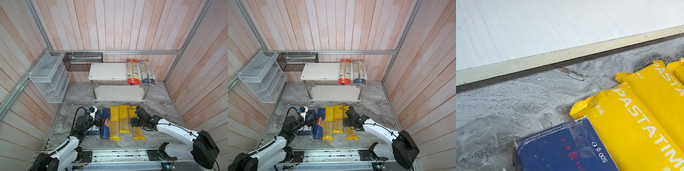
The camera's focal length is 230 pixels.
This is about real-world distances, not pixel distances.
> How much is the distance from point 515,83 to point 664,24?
21.7 centimeters
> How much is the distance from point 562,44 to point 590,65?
9.3 centimeters
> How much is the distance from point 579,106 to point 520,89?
7.7 centimeters
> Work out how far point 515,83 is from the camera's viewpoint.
32.4 centimeters
